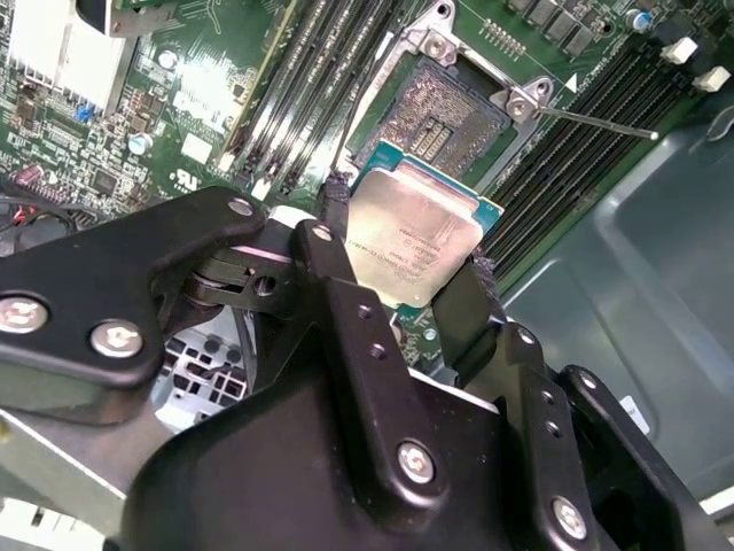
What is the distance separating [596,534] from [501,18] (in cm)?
19.1

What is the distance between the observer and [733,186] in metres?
0.17

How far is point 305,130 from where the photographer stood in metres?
0.22

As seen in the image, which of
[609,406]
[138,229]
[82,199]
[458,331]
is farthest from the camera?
[82,199]

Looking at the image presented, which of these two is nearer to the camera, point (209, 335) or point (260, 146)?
point (260, 146)

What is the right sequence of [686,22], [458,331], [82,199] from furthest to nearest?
[82,199]
[686,22]
[458,331]

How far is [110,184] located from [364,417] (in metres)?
0.23

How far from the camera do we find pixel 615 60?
0.19 metres

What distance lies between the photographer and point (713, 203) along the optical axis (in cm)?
17.7

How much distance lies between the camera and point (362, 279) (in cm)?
15.3

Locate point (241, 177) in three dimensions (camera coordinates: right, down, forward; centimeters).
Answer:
(-5.9, -4.6, 21.8)

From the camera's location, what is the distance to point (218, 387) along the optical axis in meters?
0.30

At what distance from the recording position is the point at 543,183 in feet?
0.73

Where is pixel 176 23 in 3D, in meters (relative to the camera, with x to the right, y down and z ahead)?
(-0.083, -0.109, 0.197)

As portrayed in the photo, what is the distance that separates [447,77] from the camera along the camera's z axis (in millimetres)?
200

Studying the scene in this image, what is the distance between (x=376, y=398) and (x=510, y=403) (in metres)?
0.04

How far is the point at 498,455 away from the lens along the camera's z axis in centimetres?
8.2

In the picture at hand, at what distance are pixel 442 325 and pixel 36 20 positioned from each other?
0.21 m

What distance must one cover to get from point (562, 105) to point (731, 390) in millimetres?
134

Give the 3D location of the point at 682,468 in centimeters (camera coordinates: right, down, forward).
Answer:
(9.7, 6.0, 13.7)

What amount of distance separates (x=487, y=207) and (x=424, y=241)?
2.2 cm

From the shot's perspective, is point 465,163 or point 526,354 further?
point 465,163

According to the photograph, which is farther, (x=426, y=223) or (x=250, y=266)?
(x=426, y=223)
